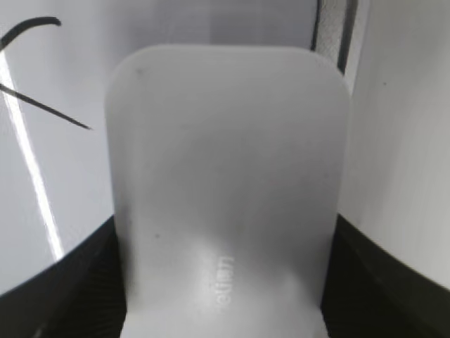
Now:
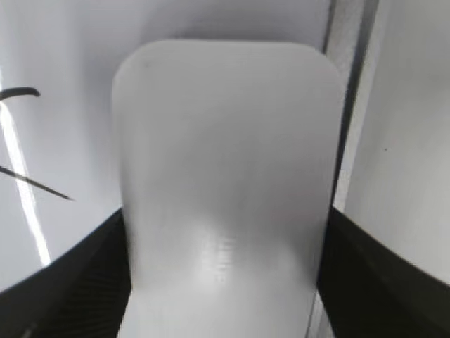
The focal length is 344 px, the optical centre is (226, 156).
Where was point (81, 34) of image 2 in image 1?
out of view
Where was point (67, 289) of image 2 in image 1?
on the gripper
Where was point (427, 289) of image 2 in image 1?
on the gripper
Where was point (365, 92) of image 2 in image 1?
[363, 26]
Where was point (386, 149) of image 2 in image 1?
[383, 84]
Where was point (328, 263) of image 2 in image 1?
on the gripper
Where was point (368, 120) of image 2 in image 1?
[366, 55]
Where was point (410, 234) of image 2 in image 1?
[407, 170]
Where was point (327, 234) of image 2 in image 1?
on the gripper
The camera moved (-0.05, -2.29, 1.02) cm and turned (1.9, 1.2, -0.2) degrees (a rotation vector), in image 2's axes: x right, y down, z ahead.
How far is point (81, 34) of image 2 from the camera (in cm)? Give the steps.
Match in image 1: out of view, so can't triangulate
Estimated depth ≈ 11.8 cm
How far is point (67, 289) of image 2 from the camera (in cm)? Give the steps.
Match in image 1: it moves with the camera, so can't triangulate
Estimated depth ≈ 7.2 cm
